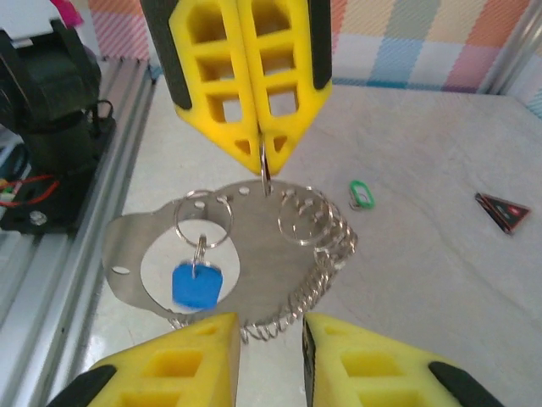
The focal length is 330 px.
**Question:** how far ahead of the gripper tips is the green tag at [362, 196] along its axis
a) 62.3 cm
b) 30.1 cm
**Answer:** b

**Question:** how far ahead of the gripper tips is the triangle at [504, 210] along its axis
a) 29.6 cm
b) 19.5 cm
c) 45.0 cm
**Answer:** a

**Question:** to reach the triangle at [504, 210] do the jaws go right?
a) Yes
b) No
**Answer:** a

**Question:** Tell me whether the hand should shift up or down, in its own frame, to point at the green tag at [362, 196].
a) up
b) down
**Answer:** b

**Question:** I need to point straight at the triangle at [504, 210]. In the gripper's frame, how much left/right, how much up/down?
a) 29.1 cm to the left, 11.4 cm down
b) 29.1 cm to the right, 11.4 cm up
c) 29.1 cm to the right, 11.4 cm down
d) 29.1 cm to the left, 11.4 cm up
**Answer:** c

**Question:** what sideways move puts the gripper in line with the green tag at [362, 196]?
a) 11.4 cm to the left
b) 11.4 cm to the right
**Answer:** b

